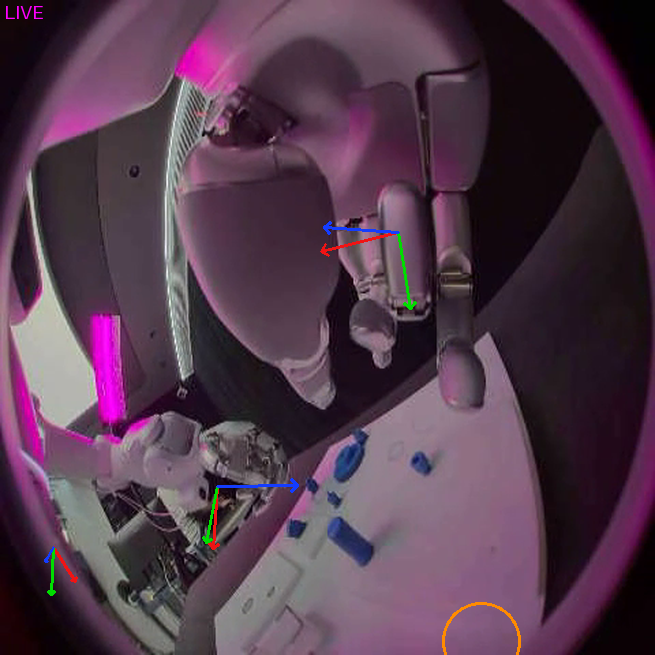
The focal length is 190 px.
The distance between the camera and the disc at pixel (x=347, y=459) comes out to 257 millimeters.
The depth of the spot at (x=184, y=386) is 2361 millimeters.
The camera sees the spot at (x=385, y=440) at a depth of 234 millimeters.
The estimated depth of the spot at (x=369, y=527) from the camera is 124 millimeters.
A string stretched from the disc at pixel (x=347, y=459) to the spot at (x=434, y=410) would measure 149 millimeters.
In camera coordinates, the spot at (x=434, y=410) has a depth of 180 millimeters.
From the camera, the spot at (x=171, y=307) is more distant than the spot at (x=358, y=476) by 1299 millimeters.
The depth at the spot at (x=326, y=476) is 302 millimeters.
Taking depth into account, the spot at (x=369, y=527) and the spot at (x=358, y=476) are 99 millimeters apart.
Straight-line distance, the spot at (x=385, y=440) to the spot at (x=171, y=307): 2231 millimeters.
